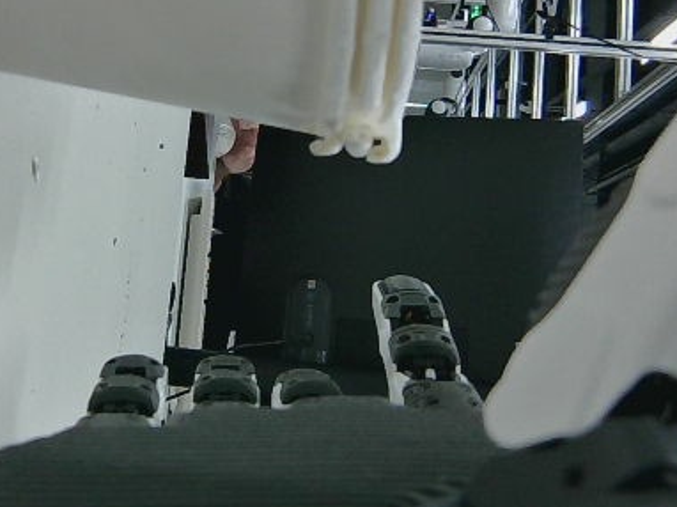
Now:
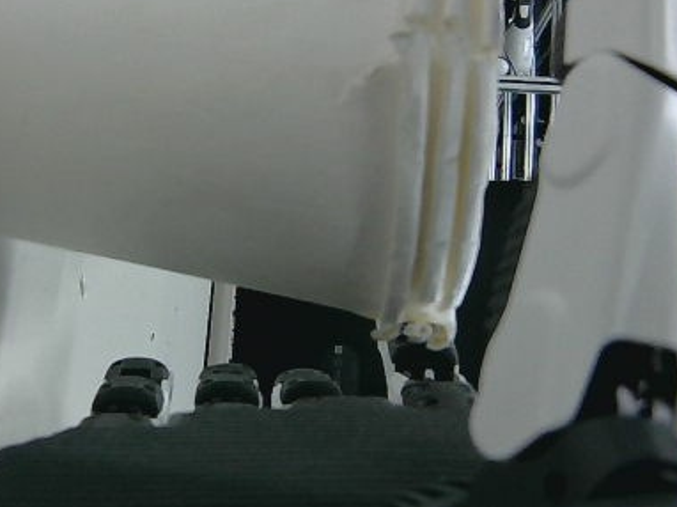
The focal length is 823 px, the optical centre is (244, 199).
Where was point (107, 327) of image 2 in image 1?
[63, 219]
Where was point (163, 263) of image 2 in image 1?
[95, 78]
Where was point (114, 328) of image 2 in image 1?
[71, 223]
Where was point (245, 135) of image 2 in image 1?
out of view
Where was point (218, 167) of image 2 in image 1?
out of view
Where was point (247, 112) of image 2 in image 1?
out of view
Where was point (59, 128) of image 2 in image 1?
out of view
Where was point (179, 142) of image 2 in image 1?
out of view
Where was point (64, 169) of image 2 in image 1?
out of view
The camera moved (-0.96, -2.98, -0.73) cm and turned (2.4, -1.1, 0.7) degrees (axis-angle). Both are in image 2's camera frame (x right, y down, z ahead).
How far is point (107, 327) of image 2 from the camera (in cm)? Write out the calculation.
In image 1: (63, 219)
Lens distortion: small
Without the rotation = (63, 219) rotated by (-2.4, 1.1, -0.7) degrees = (80, 256)
Shift in y = 256 - 327 = -71 px
Pixels from centre = 256 - 199 = 57 px
Depth = (focal length × move down - pixels from centre × move ahead) / shift = (823 × (-2.98) - 57 × (-0.73)) / (-71) = (-2452.54 - (-41.61)) / (-71) = -2410.93 / (-71) = 34.0 cm
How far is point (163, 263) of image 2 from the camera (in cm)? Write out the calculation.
In image 1: (95, 78)
Lens distortion: small
Without the rotation = (95, 78) rotated by (-2.4, 1.1, -0.7) degrees = (111, 115)
Shift in y = 115 - 263 = -148 px
Pixels from centre = 115 - 199 = -84 px
Depth = (focal length × move down - pixels from centre × move ahead) / shift = (823 × (-2.98) - (-84) × (-0.73)) / (-148) = (-2452.54 - 61.32) / (-148) = -2513.86 / (-148) = 17.0 cm
